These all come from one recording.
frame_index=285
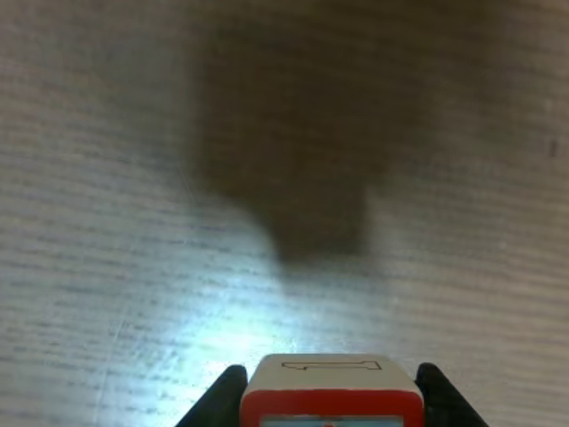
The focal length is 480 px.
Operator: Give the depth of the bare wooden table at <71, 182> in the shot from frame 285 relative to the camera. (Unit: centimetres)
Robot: 13 centimeters
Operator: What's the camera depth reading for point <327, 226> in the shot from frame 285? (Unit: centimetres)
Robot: 13 centimeters
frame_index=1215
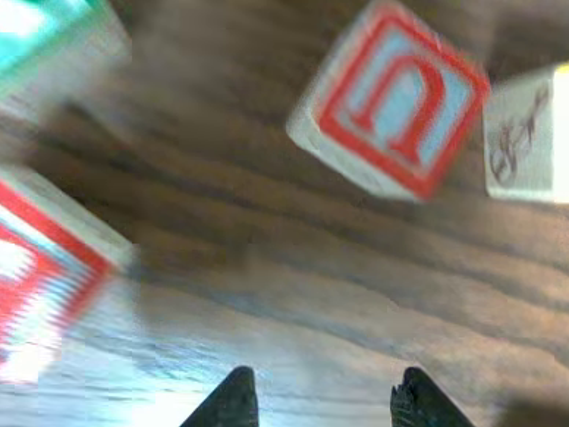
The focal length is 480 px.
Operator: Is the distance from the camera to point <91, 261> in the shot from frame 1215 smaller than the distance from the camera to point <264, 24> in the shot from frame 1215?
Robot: Yes
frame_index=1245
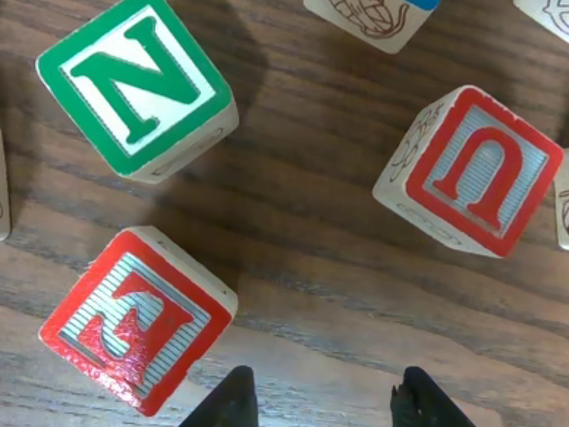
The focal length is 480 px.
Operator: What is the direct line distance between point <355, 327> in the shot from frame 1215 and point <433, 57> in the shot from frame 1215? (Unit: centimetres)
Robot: 7 centimeters
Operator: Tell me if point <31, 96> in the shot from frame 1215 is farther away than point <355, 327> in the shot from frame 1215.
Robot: No
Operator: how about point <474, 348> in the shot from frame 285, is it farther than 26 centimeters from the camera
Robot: No
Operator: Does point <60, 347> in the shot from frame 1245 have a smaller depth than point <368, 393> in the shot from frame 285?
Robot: No
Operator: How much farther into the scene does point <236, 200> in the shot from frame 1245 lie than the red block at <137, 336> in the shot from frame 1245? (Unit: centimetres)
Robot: 3 centimeters
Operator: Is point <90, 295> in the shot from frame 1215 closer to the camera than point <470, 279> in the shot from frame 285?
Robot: Yes
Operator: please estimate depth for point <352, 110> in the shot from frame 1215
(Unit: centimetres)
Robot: 9 centimeters
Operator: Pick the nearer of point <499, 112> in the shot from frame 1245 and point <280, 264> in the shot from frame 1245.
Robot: Point <499, 112> in the shot from frame 1245
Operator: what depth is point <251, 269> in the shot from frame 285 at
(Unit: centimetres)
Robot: 14 centimeters
